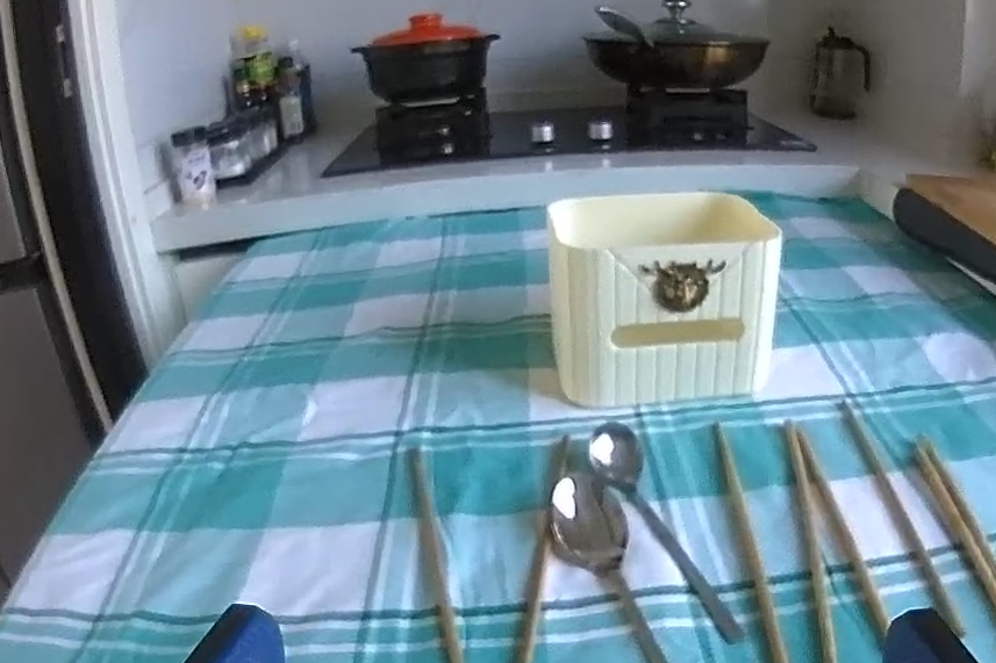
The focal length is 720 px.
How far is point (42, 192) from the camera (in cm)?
74.6
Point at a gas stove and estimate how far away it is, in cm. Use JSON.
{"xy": [658, 120], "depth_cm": 111.5}
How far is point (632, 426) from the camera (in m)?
0.51
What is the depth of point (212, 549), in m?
0.40
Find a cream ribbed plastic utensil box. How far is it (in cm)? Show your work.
Location: (665, 287)
Edge pixels: (552, 304), (776, 293)
Size in pixels = sqrt((776 - 552)^2 + (304 - 293)^2) = 224 px
Real size: about 16.0 cm
Distance from the camera = focal length * real size / size in pixels = 720 * 16.0 / 224 = 51.4 cm
